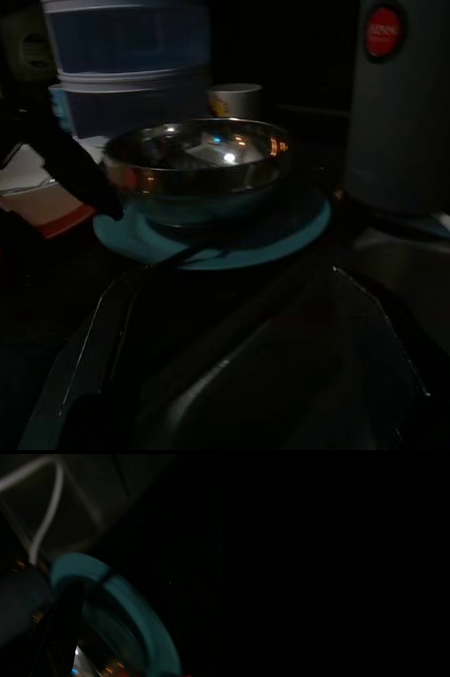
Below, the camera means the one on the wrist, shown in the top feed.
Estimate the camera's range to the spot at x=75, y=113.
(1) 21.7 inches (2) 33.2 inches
1
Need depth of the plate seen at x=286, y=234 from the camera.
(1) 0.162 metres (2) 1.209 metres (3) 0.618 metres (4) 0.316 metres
4
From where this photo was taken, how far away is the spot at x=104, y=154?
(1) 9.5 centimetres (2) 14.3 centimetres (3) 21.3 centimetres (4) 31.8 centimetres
4
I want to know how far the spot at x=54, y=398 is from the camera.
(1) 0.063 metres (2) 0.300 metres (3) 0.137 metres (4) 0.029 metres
1
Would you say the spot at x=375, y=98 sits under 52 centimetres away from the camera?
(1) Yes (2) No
1
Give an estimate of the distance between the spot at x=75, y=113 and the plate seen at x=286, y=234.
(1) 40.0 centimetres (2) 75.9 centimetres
1
